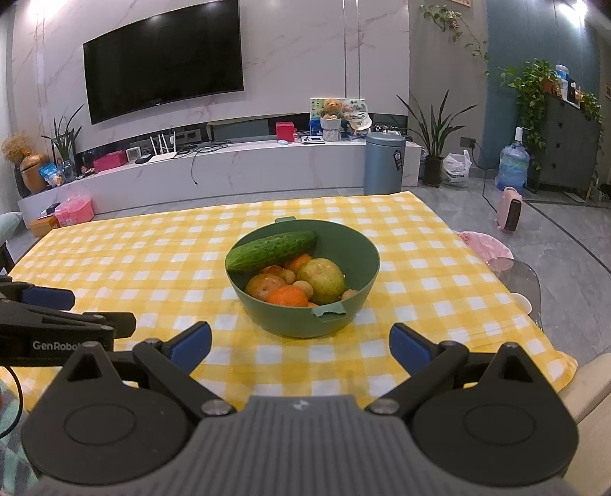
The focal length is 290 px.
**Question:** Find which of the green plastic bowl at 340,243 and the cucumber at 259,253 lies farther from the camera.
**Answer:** The green plastic bowl is the more distant one.

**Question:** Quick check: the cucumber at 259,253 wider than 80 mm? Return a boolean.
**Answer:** False

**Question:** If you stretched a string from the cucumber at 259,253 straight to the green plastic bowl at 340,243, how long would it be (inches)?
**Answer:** approx 5.3 in

